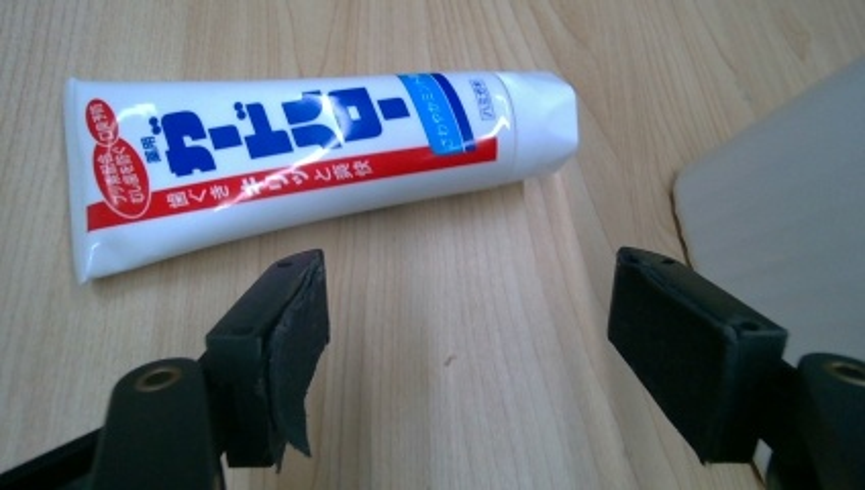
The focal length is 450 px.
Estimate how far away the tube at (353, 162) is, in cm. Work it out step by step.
Actual size ≈ 15.2 cm
Edges: (67, 181), (576, 148)
Apparent size = √((576 - 67)² + (181 - 148)²) = 510 px
Distance = focal length · actual size / apparent size = 450 · 15.2 / 510 = 13.4 cm
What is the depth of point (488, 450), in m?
0.14
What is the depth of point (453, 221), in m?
0.16
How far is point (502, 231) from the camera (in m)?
0.17
